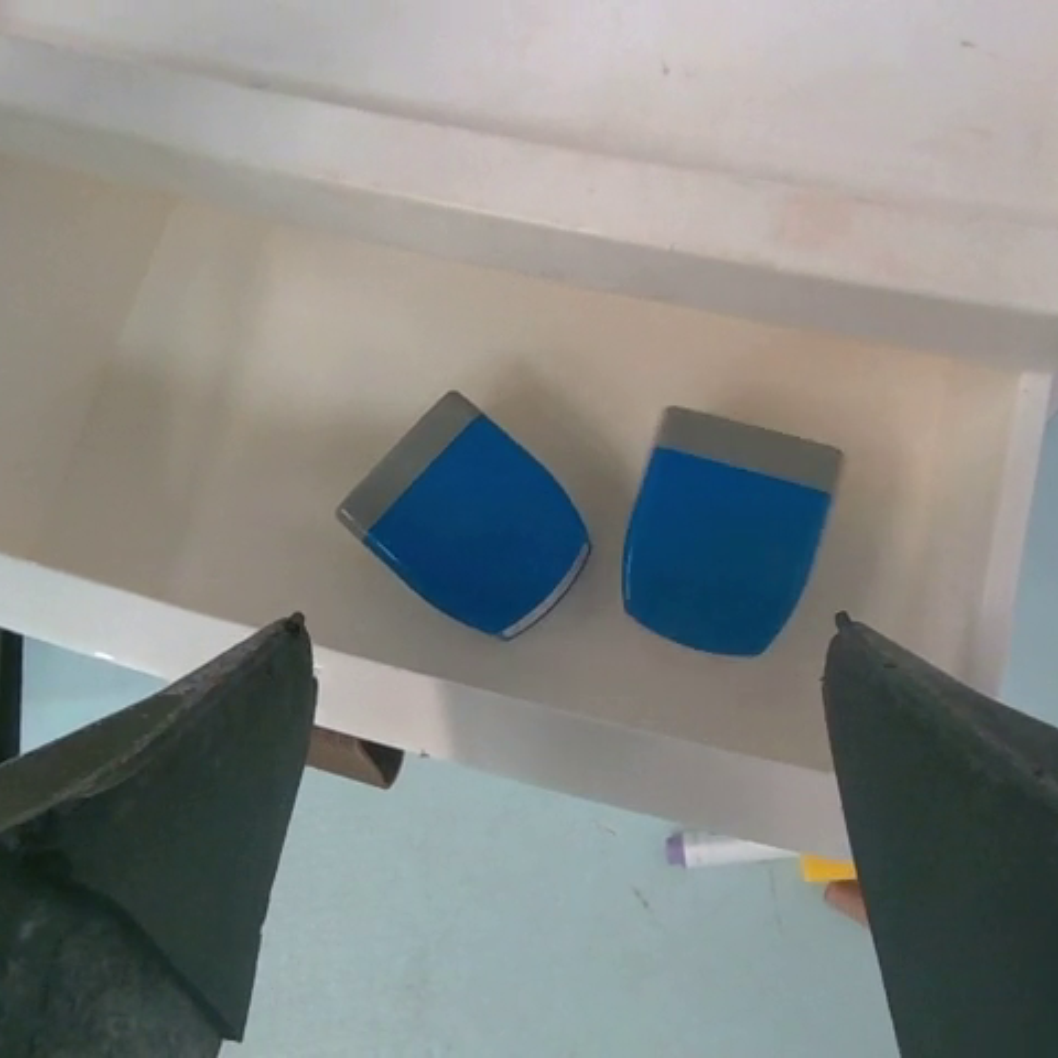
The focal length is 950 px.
### ok so the drawer @ (153, 362) and the blue eraser @ (463, 516), which one is further away from the camera in this shot
the drawer

### Could you tell me the width of the blue eraser @ (463, 516)?
5.4 cm

